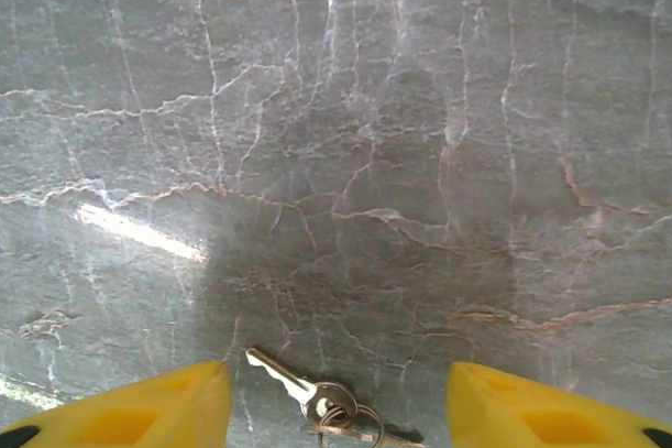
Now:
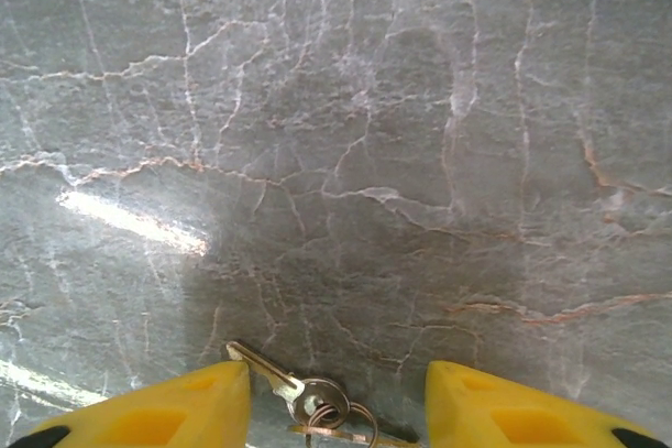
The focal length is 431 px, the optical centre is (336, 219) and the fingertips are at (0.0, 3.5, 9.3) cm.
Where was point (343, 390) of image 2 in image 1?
[351, 392]
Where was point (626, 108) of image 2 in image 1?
[601, 137]
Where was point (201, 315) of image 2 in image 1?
[223, 324]
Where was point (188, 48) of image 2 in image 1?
[214, 89]
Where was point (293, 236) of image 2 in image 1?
[305, 252]
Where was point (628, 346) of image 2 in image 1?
[613, 351]
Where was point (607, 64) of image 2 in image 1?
[583, 99]
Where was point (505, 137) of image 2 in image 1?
[494, 163]
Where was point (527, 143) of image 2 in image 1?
[514, 169]
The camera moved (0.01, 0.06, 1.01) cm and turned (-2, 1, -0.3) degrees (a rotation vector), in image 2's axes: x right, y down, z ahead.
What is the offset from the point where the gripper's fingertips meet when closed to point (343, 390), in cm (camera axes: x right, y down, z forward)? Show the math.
Same point in image 1: (351, 392)
Lens distortion: small
Without the rotation = (351, 392) rotated by (2, -1, 0.3) degrees = (342, 375)
Disparity in y = 375 - 390 = -15 px
Pixels from centre = 375 - 219 = 156 px
Depth = (focal length * move down - pixels from centre * move ahead) / disparity = (431 * 0.06 - 156 * 1.01) / (-15) = (25.86 - 157.56) / (-15) = -131.7 / (-15) = 8.8 cm
Right of the camera = (x - centre x) * depth / focal length = (343 - 336) * 8.8 / 431 = 0.1 cm
Down from the camera = (y - centre y) * depth / focal length = (390 - 219) * 8.8 / 431 = 3.5 cm
From the fingertips = (right, down, depth) - fingertips = (0.1, 3.5, 8.8) - (0.0, 3.5, 9.3) = (0.1, 0.0, -0.5) cm
Between the fingers? yes
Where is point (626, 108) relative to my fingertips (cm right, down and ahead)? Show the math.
Same point in image 1: (601, 137)
Lens distortion: small
Without the rotation = (601, 137) rotated by (2, -1, 0.3) degrees = (593, 124)
Disparity in x = 593 - 626 = -33 px
Pixels from centre = 593 - 336 = 257 px
Depth = (focal length * move right - pixels from centre * move ahead) / disparity = (431 * 0.01 - 257 * 1.01) / (-33) = (4.31 - 259.57) / (-33) = -255.26 / (-33) = 7.7 cm
Right of the camera = (x - centre x) * depth / focal length = (626 - 336) * 7.7 / 431 = 5.2 cm
Down from the camera = (y - centre y) * depth / focal length = (108 - 219) * 7.7 / 431 = -2.0 cm
From the fingertips = (right, down, depth) - fingertips = (5.2, -2.0, 7.7) - (0.0, 3.5, 9.3) = (5.2, -5.5, -1.6) cm
Between the fingers? no
